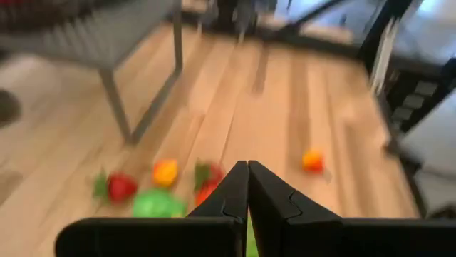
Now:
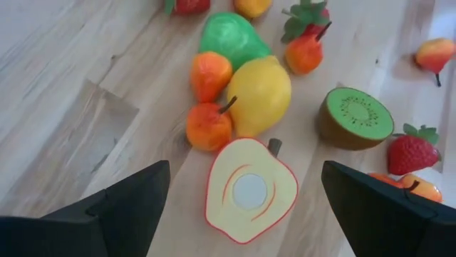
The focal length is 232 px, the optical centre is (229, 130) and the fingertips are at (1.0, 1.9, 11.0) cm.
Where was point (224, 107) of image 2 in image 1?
out of view
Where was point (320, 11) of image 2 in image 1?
[209, 169]
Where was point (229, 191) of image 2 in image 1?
out of view
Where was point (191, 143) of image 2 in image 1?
out of view
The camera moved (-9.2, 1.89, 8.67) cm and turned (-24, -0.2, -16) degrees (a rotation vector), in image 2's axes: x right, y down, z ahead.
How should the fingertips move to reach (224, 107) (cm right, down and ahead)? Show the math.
Match in image 1: out of view, so can't triangulate
Depth: about 14.4 cm
Right of the camera = (x - centre x) * depth / focal length = (224 - 229) * 14.4 / 232 = -0.3 cm
Down from the camera = (y - centre y) * depth / focal length = (107 - 130) * 14.4 / 232 = -1.4 cm
From the fingertips = (right, down, depth) - fingertips = (-0.3, -1.4, 14.4) - (1.0, 1.9, 11.0) = (-1.3, -3.3, 3.4) cm
Between the fingers? no
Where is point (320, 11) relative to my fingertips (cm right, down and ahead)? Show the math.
Match in image 1: (209, 169)
Lens distortion: small
With the camera's turn undone = (209, 169) rotated by (24, 0.2, 16) degrees = (213, 64)
Parallax in x = 213 - 320 = -107 px
Pixels from centre = 213 - 229 = -16 px
Depth = (focal length * move right - pixels from centre * move ahead) / parallax = (232 * (-9.2) - (-16) * 8.67) / (-107) = (-2134.4 - (-138.72)) / (-107) = -1995.68 / (-107) = 18.7 cm
Right of the camera: about 7.4 cm
Down from the camera: about -9.8 cm
From the fingertips = (right, down, depth) - fingertips = (7.4, -9.8, 18.7) - (1.0, 1.9, 11.0) = (6.4, -11.7, 7.7) cm
Between the fingers? no
